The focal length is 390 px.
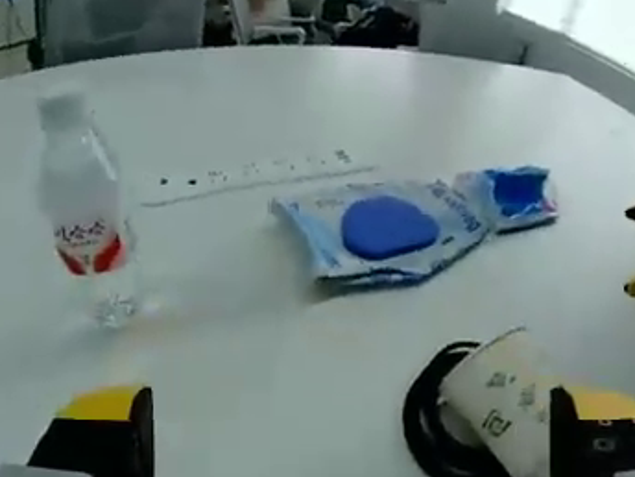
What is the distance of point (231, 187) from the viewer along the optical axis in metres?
0.431

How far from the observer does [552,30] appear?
6.467 feet

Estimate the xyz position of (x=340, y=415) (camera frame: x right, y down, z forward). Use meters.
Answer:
(0.013, 0.121, 0.251)

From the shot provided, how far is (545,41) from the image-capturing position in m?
2.026

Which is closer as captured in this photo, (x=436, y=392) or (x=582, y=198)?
(x=436, y=392)

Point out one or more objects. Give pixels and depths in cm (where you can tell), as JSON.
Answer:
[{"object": "blue disc", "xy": [388, 230], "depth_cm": 37.8}, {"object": "smaller blue packet", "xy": [521, 195], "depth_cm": 44.9}, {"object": "water bottle", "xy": [85, 211]}, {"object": "crumpled paper cup", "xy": [495, 402], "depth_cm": 20.8}, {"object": "recessed power strip", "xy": [250, 178], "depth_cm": 45.0}, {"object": "coiled black cable", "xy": [434, 433]}]

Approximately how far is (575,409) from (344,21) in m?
3.154

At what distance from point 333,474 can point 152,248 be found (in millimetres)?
249

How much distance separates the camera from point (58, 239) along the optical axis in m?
0.217

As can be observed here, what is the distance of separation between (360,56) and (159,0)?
566mm

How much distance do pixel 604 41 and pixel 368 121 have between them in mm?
2185

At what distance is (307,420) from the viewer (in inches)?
9.67

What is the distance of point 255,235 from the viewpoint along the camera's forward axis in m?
0.377

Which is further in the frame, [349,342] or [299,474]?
[349,342]

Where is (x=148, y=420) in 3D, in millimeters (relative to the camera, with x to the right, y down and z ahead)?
(-48, 51, 94)

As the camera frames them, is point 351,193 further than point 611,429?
Yes

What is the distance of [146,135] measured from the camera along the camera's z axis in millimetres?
504

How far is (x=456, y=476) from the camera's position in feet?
0.706
